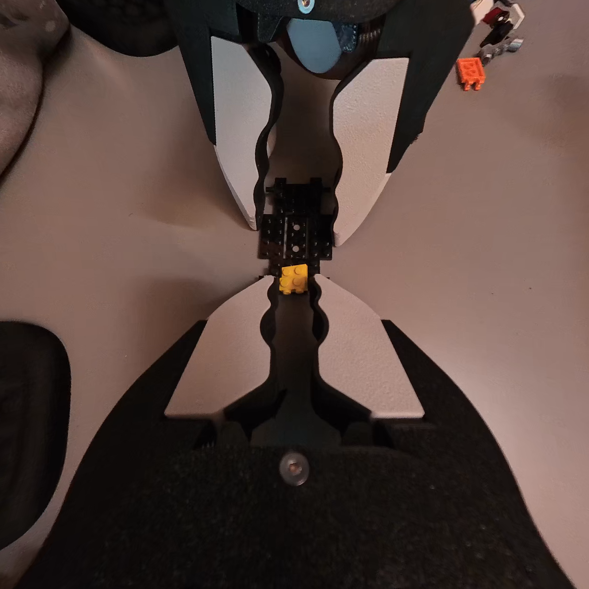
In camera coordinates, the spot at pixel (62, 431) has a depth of 144 millimeters.
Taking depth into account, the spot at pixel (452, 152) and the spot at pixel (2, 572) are 371 millimeters apart.
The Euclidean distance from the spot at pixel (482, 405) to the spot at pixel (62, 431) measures 241 millimeters.
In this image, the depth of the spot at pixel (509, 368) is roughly 142 millimeters.
